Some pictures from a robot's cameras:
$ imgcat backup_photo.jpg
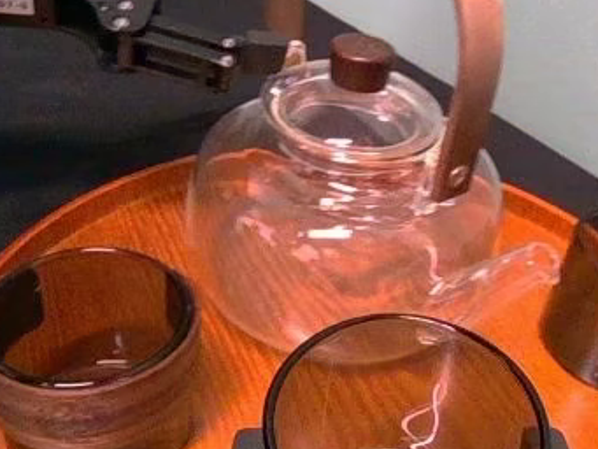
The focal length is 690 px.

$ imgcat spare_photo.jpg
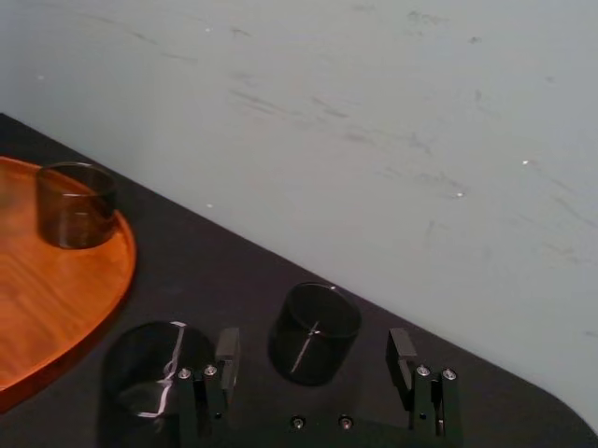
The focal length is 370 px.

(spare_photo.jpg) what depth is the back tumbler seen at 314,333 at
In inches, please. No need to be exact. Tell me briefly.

It's about 11in away.

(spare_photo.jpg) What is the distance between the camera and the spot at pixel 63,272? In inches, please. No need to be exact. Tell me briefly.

The spot at pixel 63,272 sits about 13in away.

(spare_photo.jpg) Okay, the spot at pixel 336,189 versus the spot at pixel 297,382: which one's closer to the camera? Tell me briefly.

The spot at pixel 297,382 is closest.

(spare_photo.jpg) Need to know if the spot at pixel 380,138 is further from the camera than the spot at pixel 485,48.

yes

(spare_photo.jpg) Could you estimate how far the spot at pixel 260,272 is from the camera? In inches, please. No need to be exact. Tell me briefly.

Somewhere near 17in.

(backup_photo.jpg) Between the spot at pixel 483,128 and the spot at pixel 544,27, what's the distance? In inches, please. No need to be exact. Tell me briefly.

My estimate is 11in.

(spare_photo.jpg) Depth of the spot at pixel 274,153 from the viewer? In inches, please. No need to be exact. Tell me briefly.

The spot at pixel 274,153 sits about 17in away.

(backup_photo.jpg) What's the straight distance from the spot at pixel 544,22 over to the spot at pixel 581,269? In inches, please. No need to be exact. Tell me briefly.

Roughly 10in in a straight line.

